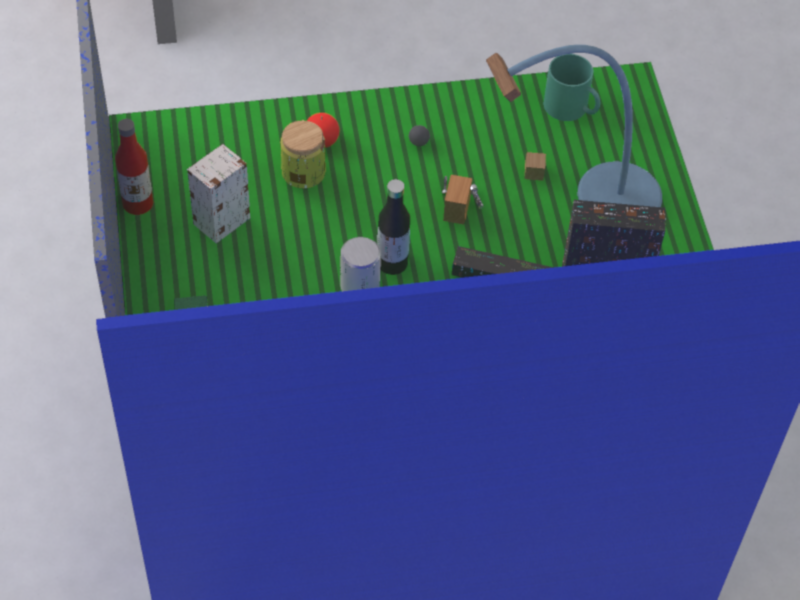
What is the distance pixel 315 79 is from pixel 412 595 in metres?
1.700

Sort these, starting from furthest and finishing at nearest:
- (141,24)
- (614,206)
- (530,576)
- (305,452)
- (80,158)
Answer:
(141,24) → (80,158) → (530,576) → (614,206) → (305,452)

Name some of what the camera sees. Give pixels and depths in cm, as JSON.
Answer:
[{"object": "box", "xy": [613, 232], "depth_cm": 308.0}, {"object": "bottle", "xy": [394, 231], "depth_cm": 312.9}]

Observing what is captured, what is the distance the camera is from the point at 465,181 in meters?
3.297

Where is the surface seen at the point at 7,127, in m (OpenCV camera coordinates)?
(-1.021, -0.449, 4.400)

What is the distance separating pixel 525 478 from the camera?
9.876ft

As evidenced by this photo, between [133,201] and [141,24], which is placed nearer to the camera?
[133,201]

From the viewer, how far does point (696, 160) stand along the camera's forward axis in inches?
173.47

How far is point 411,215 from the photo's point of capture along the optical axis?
332.5cm

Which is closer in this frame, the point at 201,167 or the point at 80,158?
the point at 201,167

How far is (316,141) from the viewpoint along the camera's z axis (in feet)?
10.754

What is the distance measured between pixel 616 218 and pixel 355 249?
48.3 centimetres

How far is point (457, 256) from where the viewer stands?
3223 mm

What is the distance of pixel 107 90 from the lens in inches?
176.62

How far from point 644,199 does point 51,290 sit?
5.052 ft

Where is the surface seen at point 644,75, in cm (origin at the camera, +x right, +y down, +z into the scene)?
(51.5, -47.3, 356.3)

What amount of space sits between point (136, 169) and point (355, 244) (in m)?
0.443

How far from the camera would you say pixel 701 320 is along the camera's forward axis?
267.8cm
